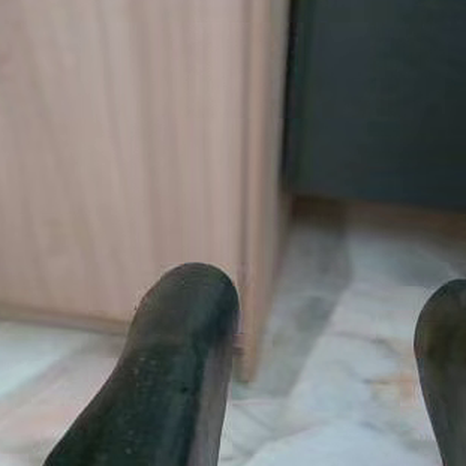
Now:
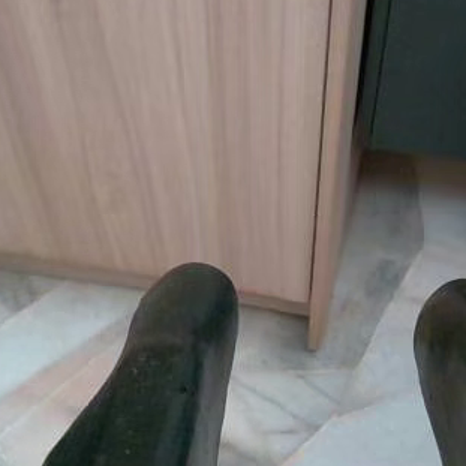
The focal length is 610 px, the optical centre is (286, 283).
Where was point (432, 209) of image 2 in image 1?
[358, 248]
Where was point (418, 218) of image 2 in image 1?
[346, 257]
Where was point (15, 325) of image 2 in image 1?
out of view
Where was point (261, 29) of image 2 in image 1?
[188, 89]
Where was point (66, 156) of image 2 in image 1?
[8, 203]
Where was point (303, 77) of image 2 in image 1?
[227, 131]
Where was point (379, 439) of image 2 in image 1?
[311, 463]
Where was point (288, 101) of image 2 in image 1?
[214, 152]
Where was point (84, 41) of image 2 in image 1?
[26, 98]
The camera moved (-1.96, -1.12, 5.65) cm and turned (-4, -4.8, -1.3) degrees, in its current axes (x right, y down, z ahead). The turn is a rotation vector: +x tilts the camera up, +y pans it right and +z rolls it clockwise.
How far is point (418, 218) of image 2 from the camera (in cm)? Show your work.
In image 1: (346, 257)
Lens distortion: small
Without the rotation = (346, 257) rotated by (4, 4.8, 1.3) degrees = (400, 216)
Disparity in x = 400 - 418 = -18 px
Pixels from centre = 400 - 286 = 114 px
Depth = (focal length · move right - pixels from centre · move ahead) / disparity = (610 · (-1.96) - 114 · 5.65) / (-18) = (-1195.6 - 644.1) / (-18) = -1839.7 / (-18) = 102.2 cm
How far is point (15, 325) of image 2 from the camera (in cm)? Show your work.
In image 1: out of view, so can't triangulate
Depth by eye ≈ 83.1 cm
